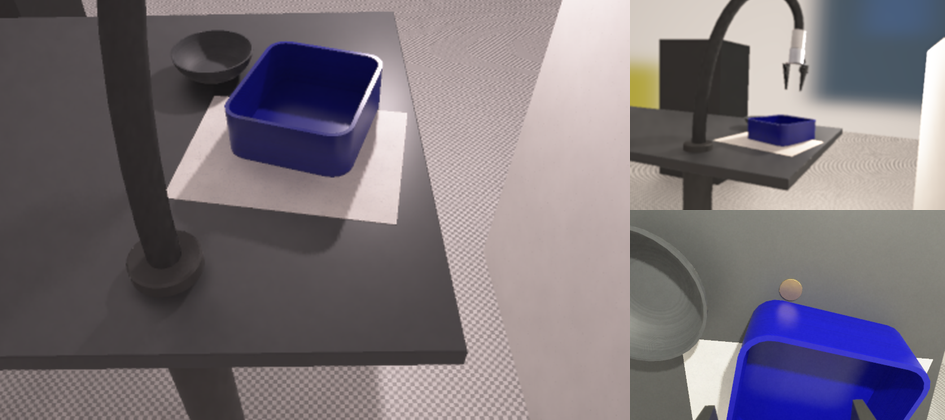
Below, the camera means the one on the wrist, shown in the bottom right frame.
Prompt: How far ahead of the fingertips, along the approach axis, is the coin near 790,289?
[A] 175 mm
[B] 352 mm
Response: [A] 175 mm

Prompt: sideways move needed to align with the coin near 790,289?
Response: Right: 5 mm

